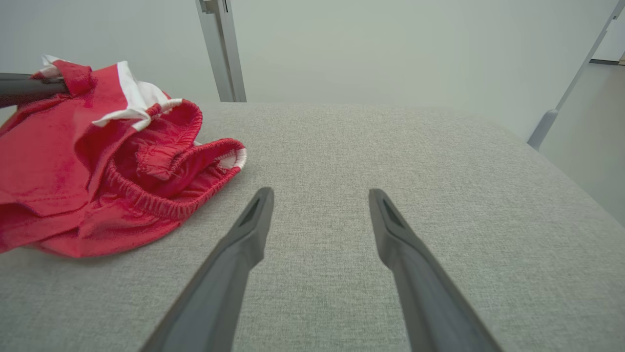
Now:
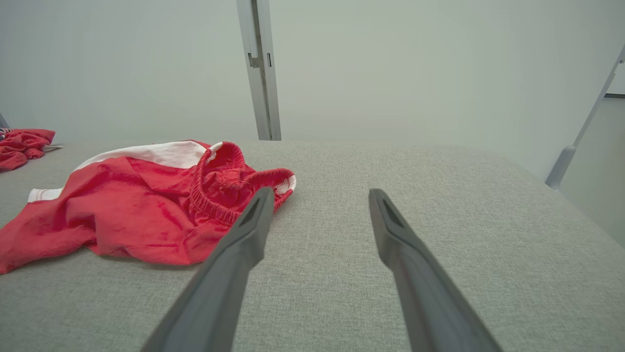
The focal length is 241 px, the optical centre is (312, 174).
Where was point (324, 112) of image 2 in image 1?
[294, 70]
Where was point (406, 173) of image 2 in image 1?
[382, 139]
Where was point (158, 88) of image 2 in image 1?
[94, 41]
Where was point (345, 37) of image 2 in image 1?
out of view
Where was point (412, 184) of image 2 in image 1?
[389, 152]
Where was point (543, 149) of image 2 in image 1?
[525, 113]
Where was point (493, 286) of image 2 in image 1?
[484, 281]
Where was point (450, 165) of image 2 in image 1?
[433, 128]
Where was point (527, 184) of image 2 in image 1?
[517, 150]
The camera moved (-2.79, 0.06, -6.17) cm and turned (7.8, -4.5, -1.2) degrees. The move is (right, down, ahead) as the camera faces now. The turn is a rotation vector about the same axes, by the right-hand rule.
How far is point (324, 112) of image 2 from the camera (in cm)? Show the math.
Same point in image 1: (294, 70)
Lens distortion: small
Without the rotation = (294, 70) rotated by (-7.8, 4.5, 1.2) degrees = (315, 107)
Parallax in x = 315 − 324 = -9 px, too small to triangulate
Depth by eye ≈ 74.6 cm
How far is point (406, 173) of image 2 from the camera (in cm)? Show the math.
Same point in image 1: (382, 139)
Lens distortion: small
Without the rotation = (382, 139) rotated by (-7.8, 4.5, 1.2) degrees = (403, 173)
Parallax in x = 403 − 406 = -3 px, too small to triangulate
Depth by eye ≈ 35.7 cm
